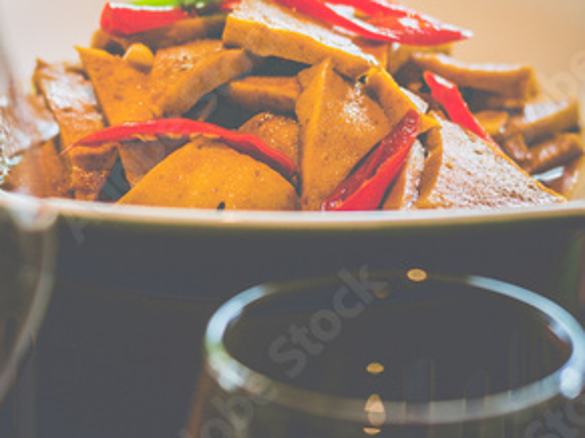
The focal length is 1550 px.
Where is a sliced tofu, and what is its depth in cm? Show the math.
Position in the image: (214, 181)
Endpoints: (141, 179), (294, 189)
Size in pixels = √((294 - 141)² + (189 - 179)²) = 153 px
Actual size ≈ 3.8 cm
Depth = focal length × actual size / size in pixels = 1550 × 3.8 / 153 = 38.5 cm
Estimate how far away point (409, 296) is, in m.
0.259
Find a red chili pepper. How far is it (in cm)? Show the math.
Position in the image: (191, 131)
Endpoints: (67, 147), (290, 159)
Size in pixels = √((290 - 67)² + (159 - 147)²) = 223 px
Actual size ≈ 5.8 cm
Depth = focal length × actual size / size in pixels = 1550 × 5.8 / 223 = 40.3 cm
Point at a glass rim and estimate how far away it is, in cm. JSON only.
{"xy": [395, 408], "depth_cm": 23.7}
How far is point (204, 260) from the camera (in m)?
0.316
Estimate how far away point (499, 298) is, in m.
0.261
